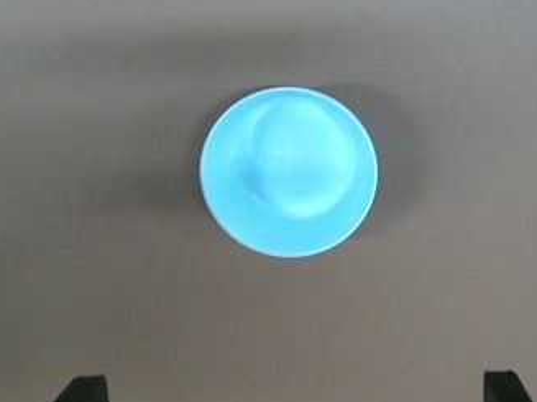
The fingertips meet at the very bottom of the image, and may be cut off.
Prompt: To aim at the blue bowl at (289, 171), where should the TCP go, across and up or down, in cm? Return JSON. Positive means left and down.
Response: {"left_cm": 2.3, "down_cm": -1.0}

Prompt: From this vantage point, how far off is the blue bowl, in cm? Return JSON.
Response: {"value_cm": 47.5}

